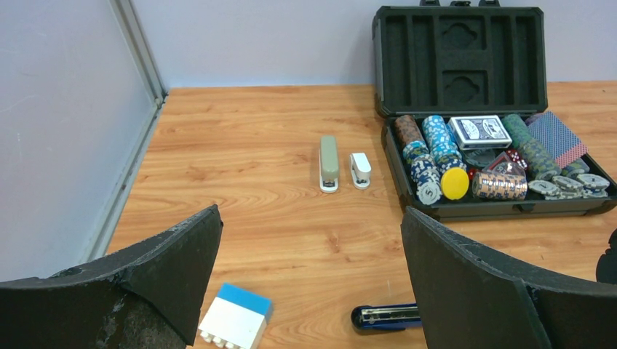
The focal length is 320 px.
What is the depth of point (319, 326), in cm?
37.9
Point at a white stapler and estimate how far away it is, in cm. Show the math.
Position in the image: (359, 169)
Edge pixels: (360, 153), (362, 189)
Apparent size = √((362 − 360)² + (189 − 153)²) = 36 px
Real size ≈ 6.0 cm
Distance = focal length × real size / apparent size = 320 × 6.0 / 36 = 53.3 cm
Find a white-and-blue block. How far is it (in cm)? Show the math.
Position in the image: (237, 320)
Edge pixels: (210, 307), (264, 331)
Apparent size = √((264 − 210)² + (331 − 307)²) = 59 px
Real size ≈ 6.7 cm
Distance = focal length × real size / apparent size = 320 × 6.7 / 59 = 36.3 cm
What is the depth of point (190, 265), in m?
0.110
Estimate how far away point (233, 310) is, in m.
0.357
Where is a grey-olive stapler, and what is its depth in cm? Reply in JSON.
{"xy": [329, 162], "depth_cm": 50.0}
